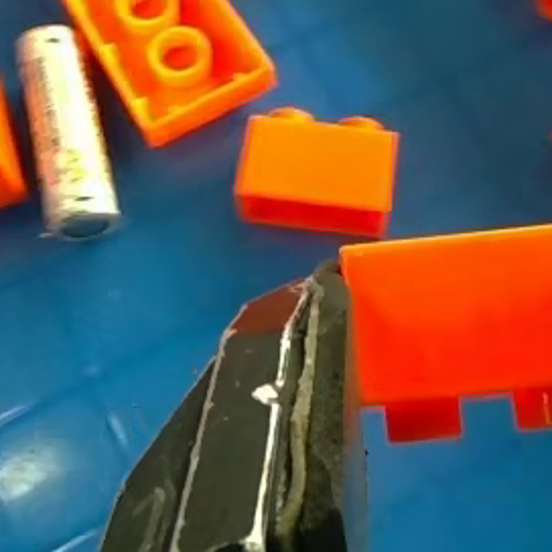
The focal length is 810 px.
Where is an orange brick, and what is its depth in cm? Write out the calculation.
Position in the image: (475, 311)
Edge pixels: (473, 234), (489, 395)
Size in pixels = √((489 - 473)² + (395 - 234)²) = 162 px
Physical size ≈ 1.8 cm
Distance = focal length · physical size / size in pixels = 810 · 1.8 / 162 = 9.0 cm
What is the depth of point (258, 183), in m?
0.16
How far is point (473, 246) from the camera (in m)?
0.09
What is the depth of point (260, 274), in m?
0.17
